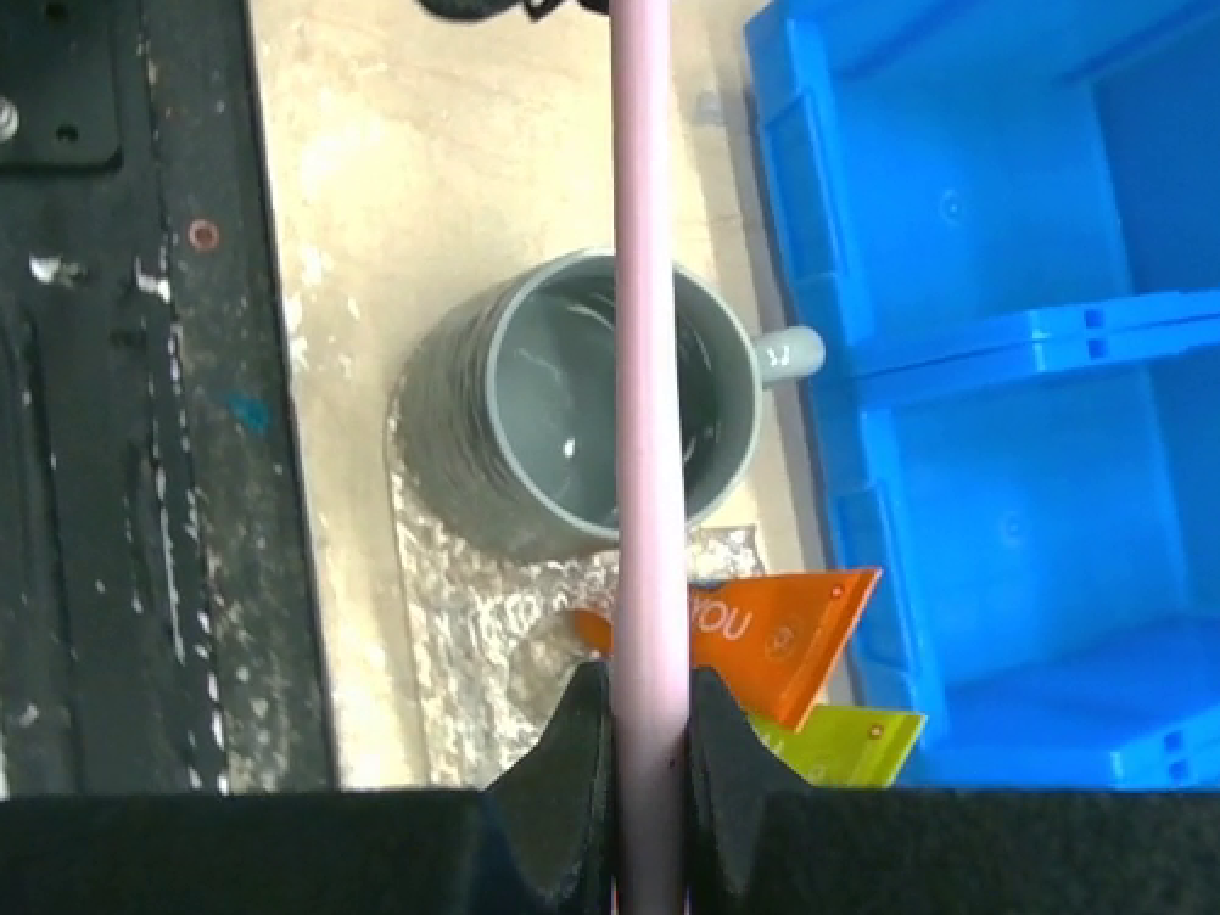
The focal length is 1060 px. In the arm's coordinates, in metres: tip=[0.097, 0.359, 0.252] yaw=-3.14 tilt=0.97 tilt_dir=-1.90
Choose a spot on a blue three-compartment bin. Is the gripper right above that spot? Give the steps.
Blue three-compartment bin: at (1114, 487)
Spot straight below the gripper: (351, 628)
Gap right in the image ≈ 0.364 m
Gap up in the image ≈ 0.061 m
Image right, in the arm's axes = (cos(yaw), sin(yaw)) = (cos(-3.14), sin(-3.14)) = (-1.000, -0.002)
Image up, in the arm's axes = (-sin(yaw), cos(yaw)) = (0.002, -1.000)
Move = gap right · image right + gap up · image up = 0.364 · (-1.000, -0.002) + 0.061 · (0.002, -1.000) = (-0.364, -0.062) m
Target = tip + move = (0.097, 0.359) + (-0.364, -0.062) = (-0.267, 0.297) m
Length of the move = √((-0.364)² + (-0.062)²) = 0.369 m
Lined up (within 0.02 m)? 0.369 ≥ 0.02, so no
